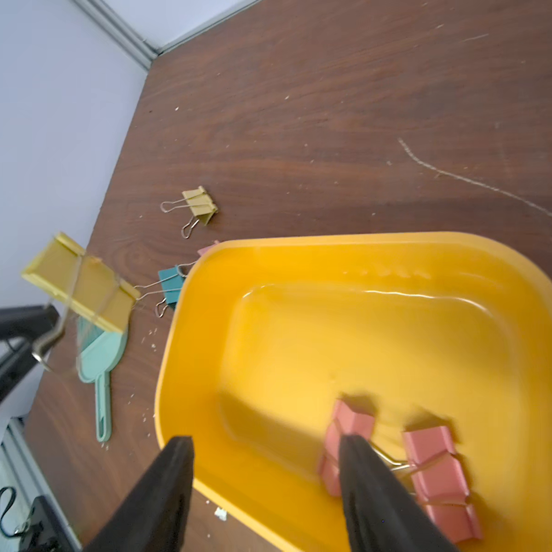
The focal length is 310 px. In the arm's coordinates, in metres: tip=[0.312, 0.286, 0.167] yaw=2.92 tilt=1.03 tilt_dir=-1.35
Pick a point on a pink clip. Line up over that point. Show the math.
Pink clip: pixel (346, 425)
Spot straight below the gripper: (381, 441)
Gap right in the picture ≈ -0.017 m
Gap up in the picture ≈ 0.009 m
Picture right, in the arm's axes = (cos(yaw), sin(yaw)) = (cos(2.92), sin(2.92)) = (-0.976, 0.220)
Picture up, in the arm's axes = (-sin(yaw), cos(yaw)) = (-0.220, -0.976)
Move = gap right · picture right + gap up · picture up = -0.017 · (-0.976, 0.220) + 0.009 · (-0.220, -0.976) = (0.015, -0.013) m
Target = tip + move = (0.312, 0.286) + (0.015, -0.013) = (0.327, 0.273) m
Length of the move = √(0.015² + (-0.013)²) = 0.01985 m
Lined up before moving (within 0.02 m)? 0.01985 < 0.02, so yes
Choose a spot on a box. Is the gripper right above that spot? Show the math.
Box: pixel (370, 334)
Spot straight below the gripper: (381, 441)
Gap right in the picture ≈ 0.003 m
Gap up in the picture ≈ 0.066 m
Picture right, in the arm's axes = (cos(yaw), sin(yaw)) = (cos(2.92), sin(2.92)) = (-0.976, 0.220)
Picture up, in the arm's axes = (-sin(yaw), cos(yaw)) = (-0.220, -0.976)
Move = gap right · picture right + gap up · picture up = 0.003 · (-0.976, 0.220) + 0.066 · (-0.220, -0.976) = (-0.017, -0.064) m
Target = tip + move = (0.312, 0.286) + (-0.017, -0.064) = (0.295, 0.222) m
Length of the move = √((-0.017)² + (-0.064)²) = 0.066 m
Lined up (within 0.02 m)? 0.066 ≥ 0.02, so no
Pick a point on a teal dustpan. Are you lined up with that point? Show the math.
Teal dustpan: pixel (102, 353)
Spot straight below the gripper: (381, 441)
Gap right in the picture ≈ -0.369 m
Gap up in the picture ≈ 0.094 m
Picture right, in the arm's axes = (cos(yaw), sin(yaw)) = (cos(2.92), sin(2.92)) = (-0.976, 0.220)
Picture up, in the arm's axes = (-sin(yaw), cos(yaw)) = (-0.220, -0.976)
Move = gap right · picture right + gap up · picture up = -0.369 · (-0.976, 0.220) + 0.094 · (-0.220, -0.976) = (0.339, -0.173) m
Target = tip + move = (0.312, 0.286) + (0.339, -0.173) = (0.651, 0.113) m
Length of the move = √(0.339² + (-0.173)²) = 0.381 m
Lined up (within 0.02 m)? 0.381 ≥ 0.02, so no
